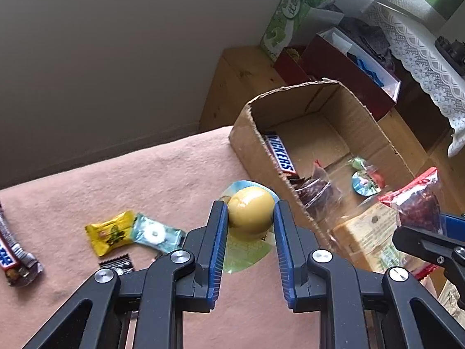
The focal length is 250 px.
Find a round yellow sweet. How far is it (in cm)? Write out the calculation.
Position in the image: (252, 204)
Endpoints: (251, 187), (251, 239)
Apparent size = 239 - 187 = 52 px
Real size ~ 2.5 cm
Depth = focal length * real size / apparent size = 250 * 2.5 / 52 = 12.0 cm
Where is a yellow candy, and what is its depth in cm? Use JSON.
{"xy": [110, 234], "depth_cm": 17.7}
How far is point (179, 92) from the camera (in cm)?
85.6
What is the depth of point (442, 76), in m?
0.793
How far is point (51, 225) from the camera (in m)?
0.164
